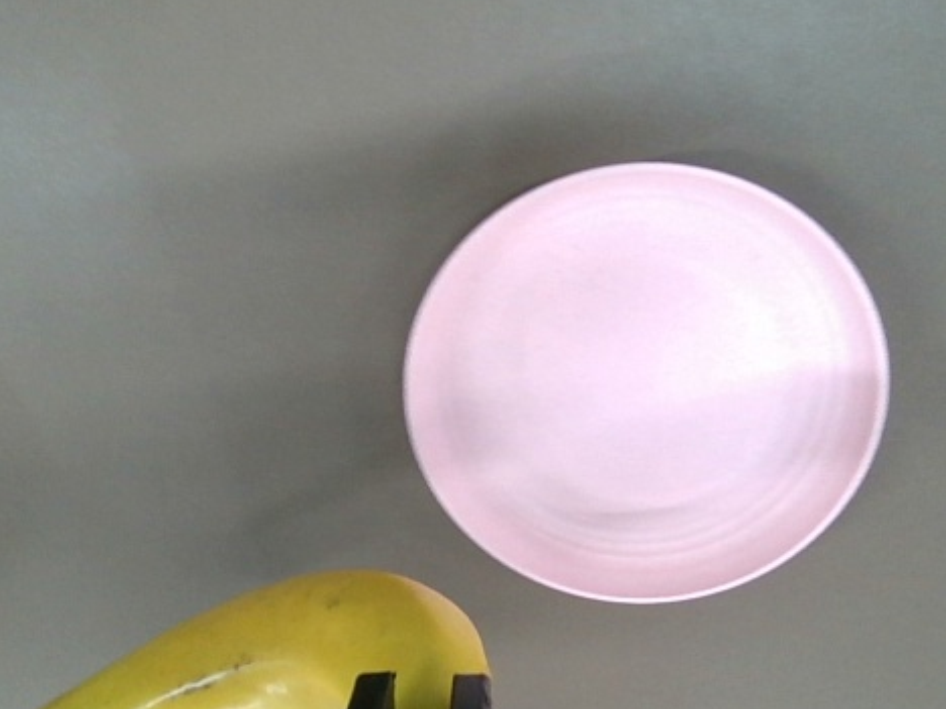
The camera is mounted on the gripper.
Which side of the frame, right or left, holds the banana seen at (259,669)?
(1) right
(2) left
2

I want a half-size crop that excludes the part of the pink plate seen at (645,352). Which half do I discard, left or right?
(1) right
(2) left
1

